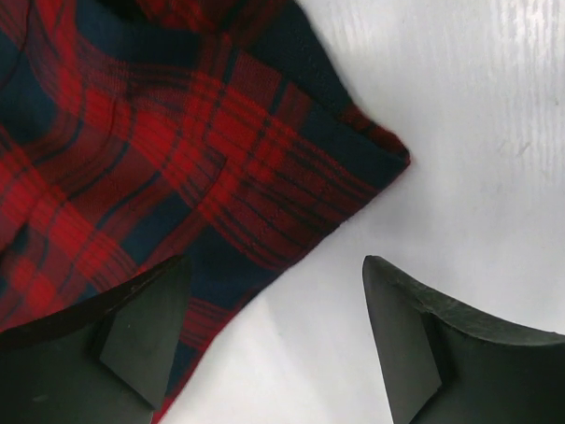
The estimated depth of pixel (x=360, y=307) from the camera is 0.180 metres.
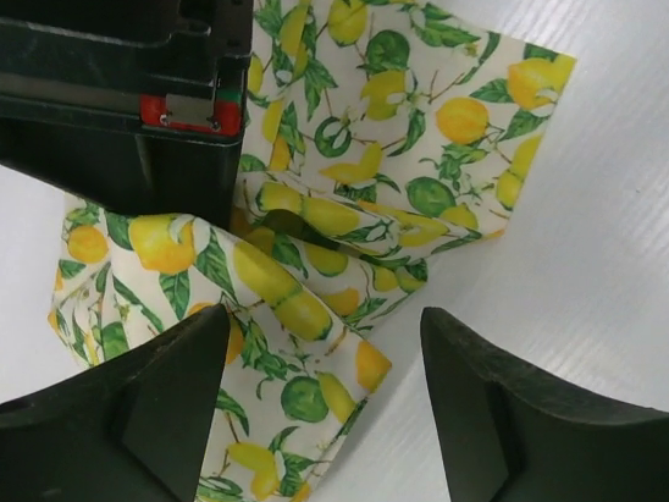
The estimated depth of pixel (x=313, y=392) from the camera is 0.159 metres.
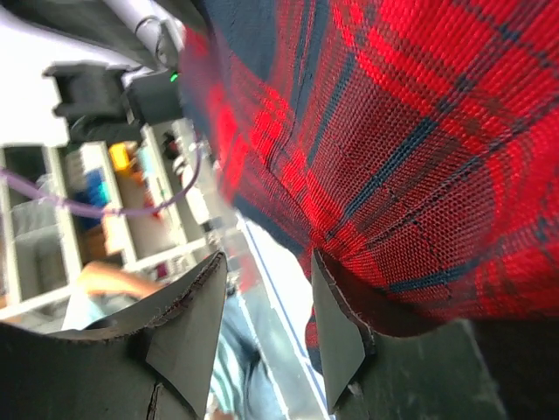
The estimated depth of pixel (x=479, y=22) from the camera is 0.060 metres.
